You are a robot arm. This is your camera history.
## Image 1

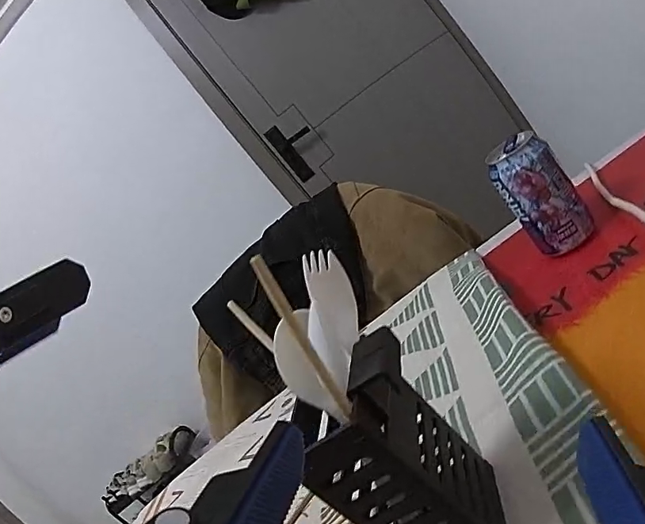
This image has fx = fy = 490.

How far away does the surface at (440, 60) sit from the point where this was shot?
1.66 metres
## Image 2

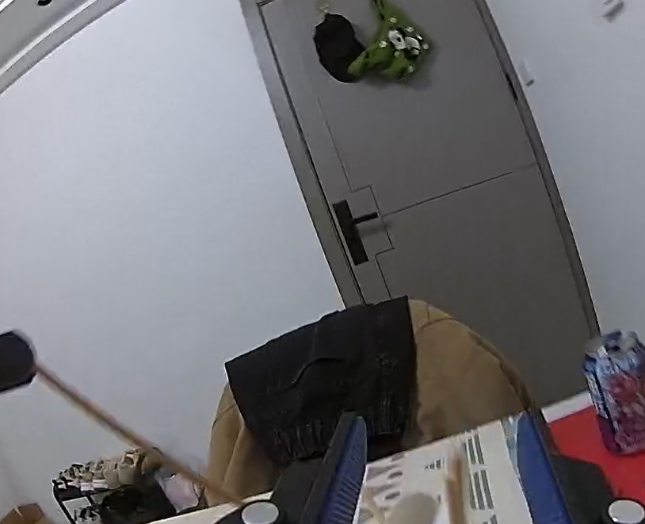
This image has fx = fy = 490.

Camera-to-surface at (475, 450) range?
0.51 metres
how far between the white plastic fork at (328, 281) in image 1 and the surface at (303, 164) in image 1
1.57 metres
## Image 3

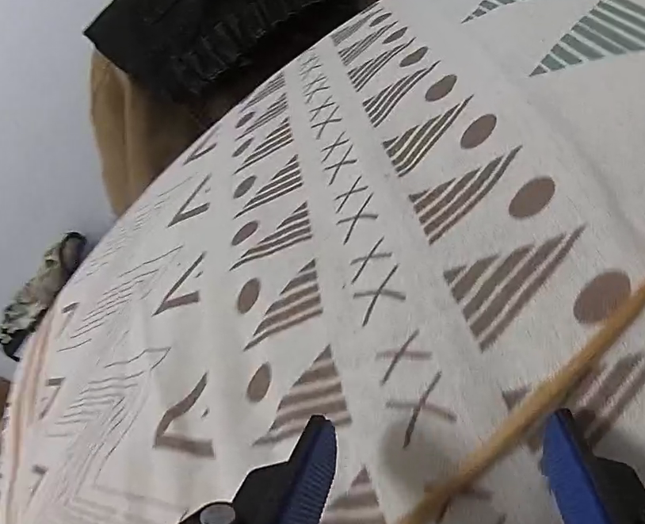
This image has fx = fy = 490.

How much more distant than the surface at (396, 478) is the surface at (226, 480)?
0.04 metres
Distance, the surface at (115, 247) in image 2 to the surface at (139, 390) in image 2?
0.61 metres
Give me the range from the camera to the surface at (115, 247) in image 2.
1.93 metres
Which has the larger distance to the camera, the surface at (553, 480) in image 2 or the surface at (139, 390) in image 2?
the surface at (139, 390) in image 2
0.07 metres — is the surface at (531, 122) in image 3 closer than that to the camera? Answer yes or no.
no
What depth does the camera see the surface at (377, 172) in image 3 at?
0.22 metres
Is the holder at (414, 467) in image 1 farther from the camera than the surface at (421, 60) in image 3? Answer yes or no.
no
